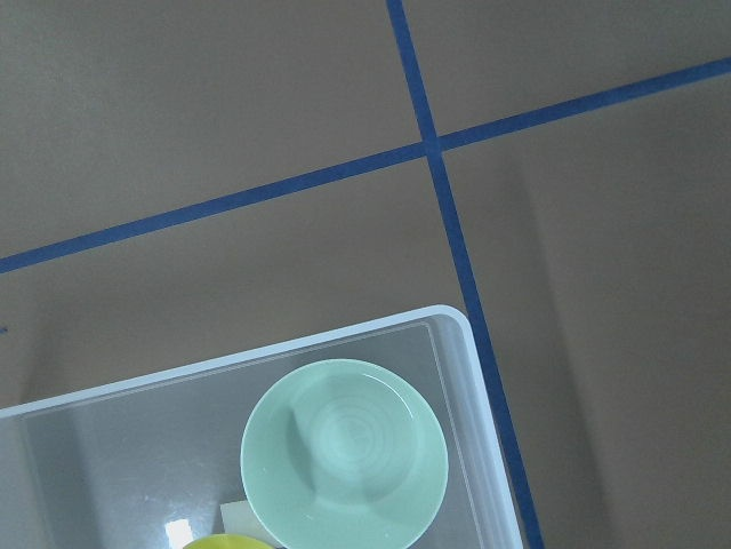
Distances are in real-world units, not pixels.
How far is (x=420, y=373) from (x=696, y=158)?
8.72 inches

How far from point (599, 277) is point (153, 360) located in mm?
299

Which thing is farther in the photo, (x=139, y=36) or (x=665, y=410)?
(x=139, y=36)

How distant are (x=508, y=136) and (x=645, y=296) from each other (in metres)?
0.134

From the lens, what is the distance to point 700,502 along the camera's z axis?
13.20 inches

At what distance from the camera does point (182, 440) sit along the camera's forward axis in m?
0.358

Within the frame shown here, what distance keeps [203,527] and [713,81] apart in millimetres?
440

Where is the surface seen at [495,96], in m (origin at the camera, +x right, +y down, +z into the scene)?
(0.083, -0.117, 0.343)

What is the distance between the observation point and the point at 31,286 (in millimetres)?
366

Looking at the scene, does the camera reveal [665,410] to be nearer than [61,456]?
Yes

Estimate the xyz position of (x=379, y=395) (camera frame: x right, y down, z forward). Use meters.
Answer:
(0.009, 0.076, 0.346)

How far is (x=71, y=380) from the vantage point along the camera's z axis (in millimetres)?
364

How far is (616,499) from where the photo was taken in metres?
0.339

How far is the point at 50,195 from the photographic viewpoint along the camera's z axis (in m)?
0.364

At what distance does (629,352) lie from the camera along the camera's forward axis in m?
0.338

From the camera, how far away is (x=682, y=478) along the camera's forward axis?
1.103 feet

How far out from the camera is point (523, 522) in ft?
1.124

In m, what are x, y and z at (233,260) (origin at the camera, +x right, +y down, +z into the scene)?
(-0.089, -0.012, 0.355)

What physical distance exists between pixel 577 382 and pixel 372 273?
14.8 cm

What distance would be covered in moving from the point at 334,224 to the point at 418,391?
0.123 metres

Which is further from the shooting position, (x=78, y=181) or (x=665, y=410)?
(x=78, y=181)
